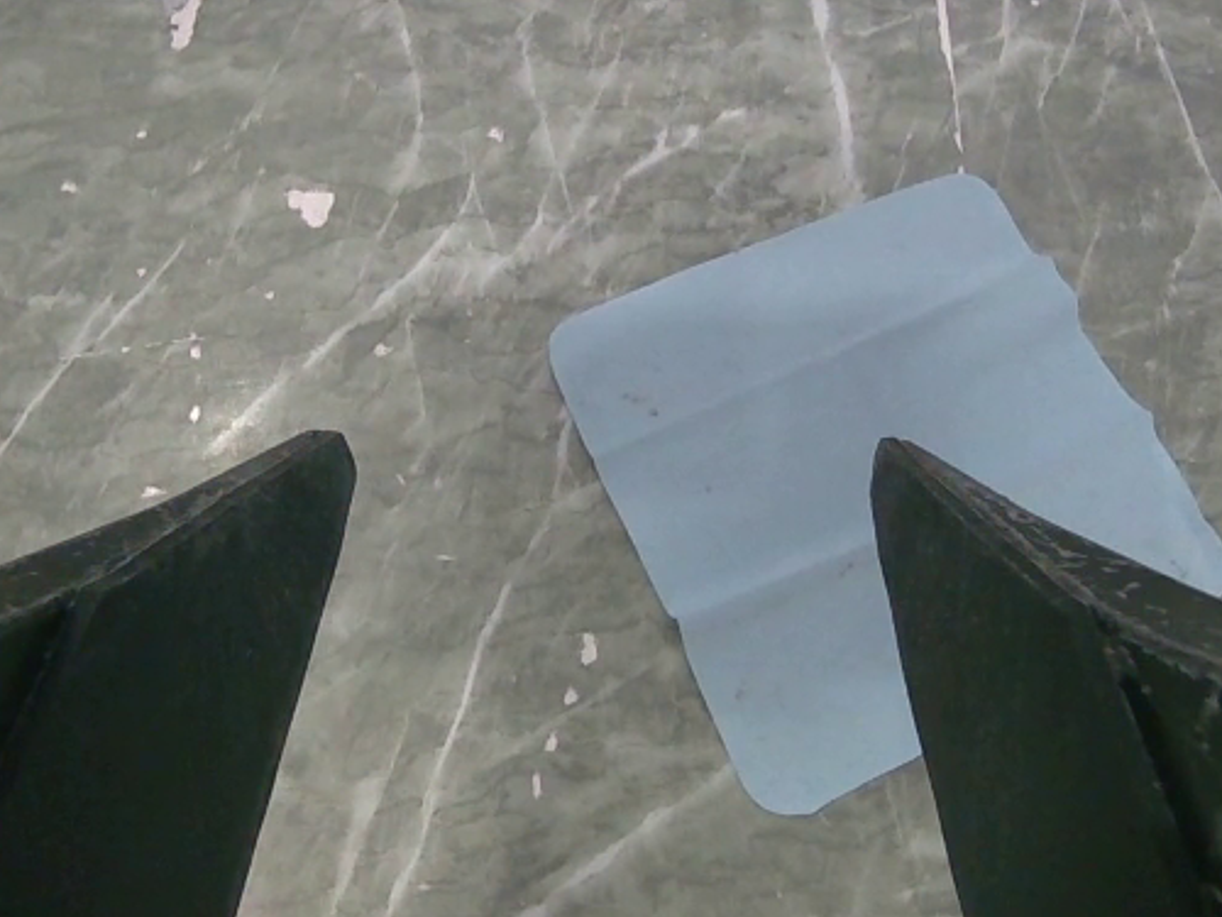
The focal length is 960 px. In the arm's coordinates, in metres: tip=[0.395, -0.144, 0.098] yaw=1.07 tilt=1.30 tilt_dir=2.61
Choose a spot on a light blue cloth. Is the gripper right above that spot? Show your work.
Light blue cloth: pixel (736, 390)
Spot straight below the gripper: (614, 572)
Offset right in the image ≈ 0.030 m
Offset up in the image ≈ 0.047 m
Image right, in the arm's axes = (cos(yaw), sin(yaw)) = (cos(1.07), sin(1.07)) = (0.480, 0.877)
Image up, in the arm's axes = (-sin(yaw), cos(yaw)) = (-0.877, 0.480)
Move = offset right × image right + offset up × image up = 0.030 × (0.480, 0.877) + 0.047 × (-0.877, 0.480) = (-0.027, 0.049) m
New position = tip + move = (0.395, -0.144) + (-0.027, 0.049) = (0.368, -0.095) m
Length of the move = √((-0.027)² + 0.049²) = 0.056 m
Lined up (within 0.02 m)? 0.056 ≥ 0.02, so no
